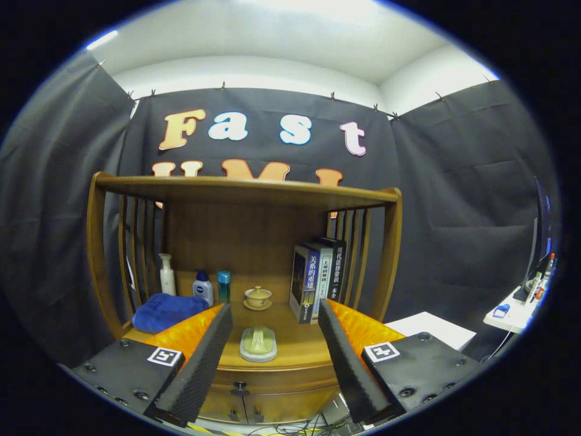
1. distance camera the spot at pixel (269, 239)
63.9 centimetres.
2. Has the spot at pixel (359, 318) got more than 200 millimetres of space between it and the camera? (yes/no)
No
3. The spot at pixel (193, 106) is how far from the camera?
Roughly 97.7 centimetres.
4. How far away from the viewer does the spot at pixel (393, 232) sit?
The camera is 33.4 centimetres from the spot at pixel (393, 232).
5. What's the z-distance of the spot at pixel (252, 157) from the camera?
Estimated at 103.4 centimetres.
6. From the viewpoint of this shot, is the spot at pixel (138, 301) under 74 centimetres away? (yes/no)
Yes
